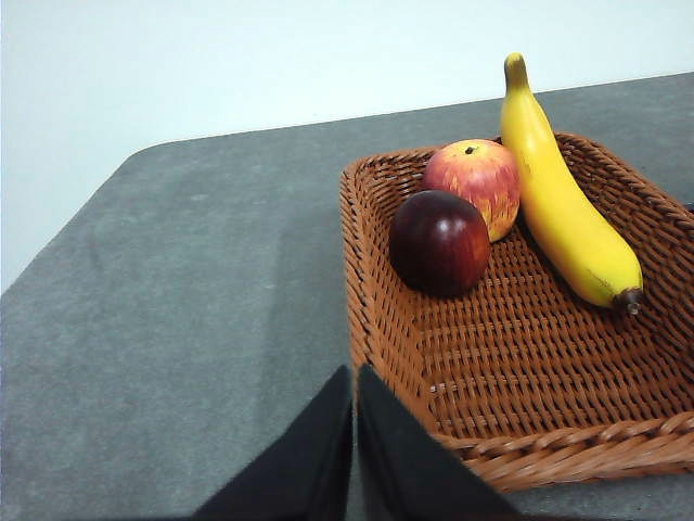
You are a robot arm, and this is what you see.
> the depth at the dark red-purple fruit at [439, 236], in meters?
That's 0.294 meters.
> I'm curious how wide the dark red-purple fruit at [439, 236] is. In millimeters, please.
My estimate is 62 millimeters.
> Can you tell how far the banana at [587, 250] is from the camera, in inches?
11.3 inches or so.
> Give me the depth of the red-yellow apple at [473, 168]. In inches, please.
It's about 13.1 inches away.
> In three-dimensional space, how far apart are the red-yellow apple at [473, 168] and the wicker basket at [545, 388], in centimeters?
About 15.1 centimeters apart.
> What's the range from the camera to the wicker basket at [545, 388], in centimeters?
The wicker basket at [545, 388] sits about 25.3 centimeters away.
